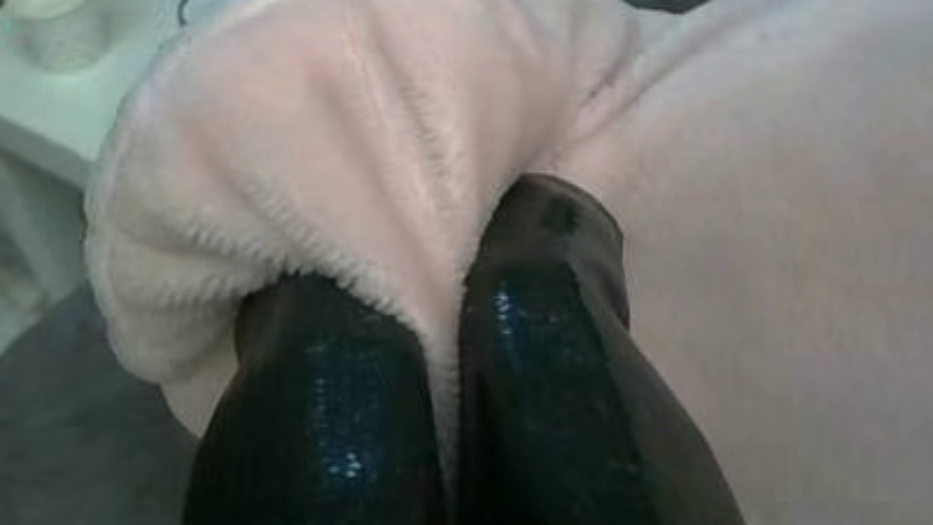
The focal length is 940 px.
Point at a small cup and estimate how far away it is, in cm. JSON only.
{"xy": [47, 1], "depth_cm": 70.3}
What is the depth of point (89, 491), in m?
0.260
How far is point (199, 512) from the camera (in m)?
0.060
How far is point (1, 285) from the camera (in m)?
1.015
